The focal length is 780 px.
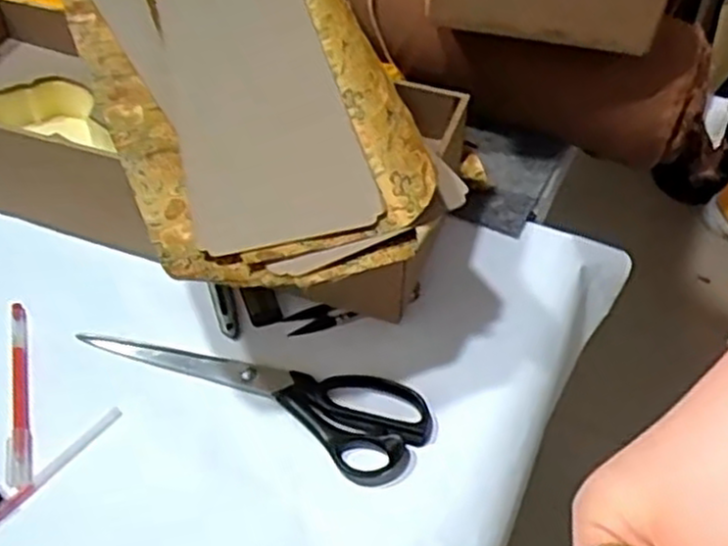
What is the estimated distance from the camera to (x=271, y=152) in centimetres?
82.4

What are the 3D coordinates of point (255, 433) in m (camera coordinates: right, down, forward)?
(-0.072, 0.107, 0.517)

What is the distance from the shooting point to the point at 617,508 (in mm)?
260

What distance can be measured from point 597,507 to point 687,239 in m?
1.54

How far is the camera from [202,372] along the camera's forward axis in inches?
20.78

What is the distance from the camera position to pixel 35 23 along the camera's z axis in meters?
0.68

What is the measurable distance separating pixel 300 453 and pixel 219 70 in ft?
1.32

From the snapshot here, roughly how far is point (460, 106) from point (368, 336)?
0.18 meters

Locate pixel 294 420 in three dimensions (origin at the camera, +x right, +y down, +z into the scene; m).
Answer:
(-0.046, 0.097, 0.511)

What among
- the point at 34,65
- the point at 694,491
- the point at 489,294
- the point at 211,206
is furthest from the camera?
the point at 211,206

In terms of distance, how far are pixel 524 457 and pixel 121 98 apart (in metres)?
0.39

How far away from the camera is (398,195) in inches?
19.21

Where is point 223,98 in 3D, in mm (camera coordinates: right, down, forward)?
(-137, -170, 759)

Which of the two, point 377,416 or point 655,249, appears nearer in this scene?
point 377,416

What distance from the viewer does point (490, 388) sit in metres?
0.54

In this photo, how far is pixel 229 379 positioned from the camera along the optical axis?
0.52m

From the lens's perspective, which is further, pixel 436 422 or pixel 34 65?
pixel 34 65

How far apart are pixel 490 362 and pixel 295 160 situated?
1.249 feet

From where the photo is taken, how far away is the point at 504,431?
521 millimetres

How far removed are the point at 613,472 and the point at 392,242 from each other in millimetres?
232

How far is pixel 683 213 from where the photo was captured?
1658mm

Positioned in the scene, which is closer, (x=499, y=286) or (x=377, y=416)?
(x=377, y=416)

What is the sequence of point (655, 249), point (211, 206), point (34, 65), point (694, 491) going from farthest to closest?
point (655, 249), point (211, 206), point (34, 65), point (694, 491)
